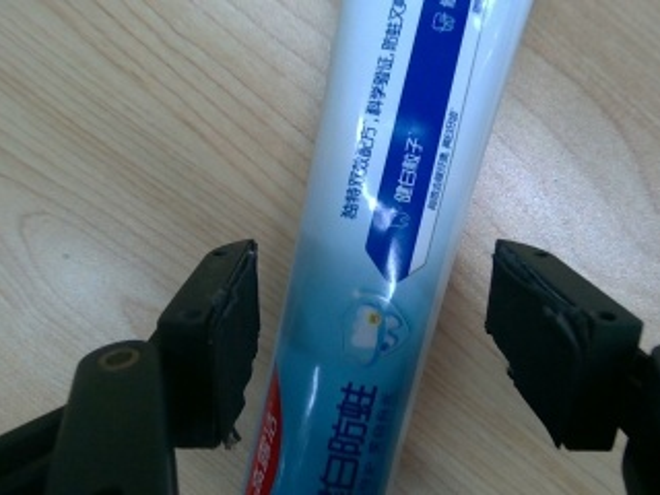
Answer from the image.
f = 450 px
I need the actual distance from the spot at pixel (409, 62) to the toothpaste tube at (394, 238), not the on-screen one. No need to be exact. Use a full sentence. The straight-line distance between the spot at pixel (409, 62) and the toothpaste tube at (394, 238) is 0.04 m.
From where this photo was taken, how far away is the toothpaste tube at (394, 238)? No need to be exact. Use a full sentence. The distance from the camera to the toothpaste tube at (394, 238) comes out to 0.10 m.
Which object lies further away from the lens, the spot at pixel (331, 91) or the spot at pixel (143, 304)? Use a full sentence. Between the spot at pixel (331, 91) and the spot at pixel (143, 304), the one lying at greater depth is the spot at pixel (143, 304).
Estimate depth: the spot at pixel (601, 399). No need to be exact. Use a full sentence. The spot at pixel (601, 399) appears at a camera distance of 0.07 m.
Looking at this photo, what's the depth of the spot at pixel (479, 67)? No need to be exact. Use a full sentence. The camera sees the spot at pixel (479, 67) at a depth of 0.10 m.
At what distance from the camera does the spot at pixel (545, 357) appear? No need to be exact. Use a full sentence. The camera is separated from the spot at pixel (545, 357) by 0.08 m.
